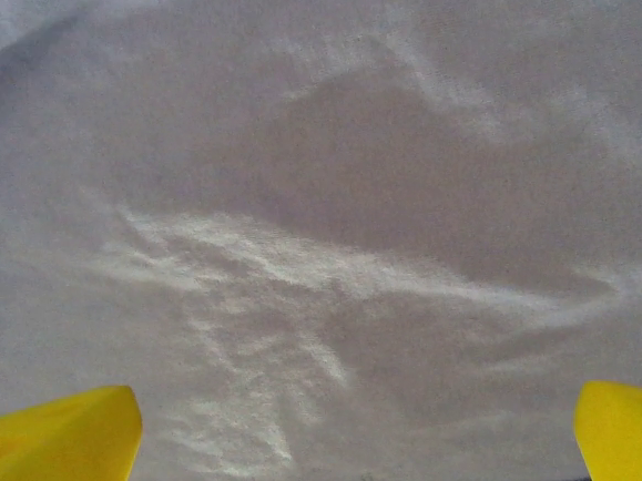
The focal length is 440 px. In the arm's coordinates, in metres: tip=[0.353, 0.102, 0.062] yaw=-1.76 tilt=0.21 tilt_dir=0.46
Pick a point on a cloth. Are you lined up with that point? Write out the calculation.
Cloth: pixel (354, 253)
Where the gripper would land: (374, 308)
Offset right in the picture: about -0.007 m
Offset up in the picture: about 0.018 m
Picture right, in the arm's axes = (cos(yaw), sin(yaw)) = (cos(-1.76), sin(-1.76)) = (-0.188, -0.982)
Picture up, in the arm's axes = (-sin(yaw), cos(yaw)) = (0.982, -0.188)
Move = offset right * picture right + offset up * picture up = -0.007 * (-0.188, -0.982) + 0.018 * (0.982, -0.188) = (0.019, 0.003) m
Goal = tip + move = (0.353, 0.102) + (0.019, 0.003) = (0.372, 0.105) m
Length of the move = sqrt(0.019^2 + 0.003^2) = 0.019 m
Lined up (within 0.02 m)? 0.019 < 0.02, so yes
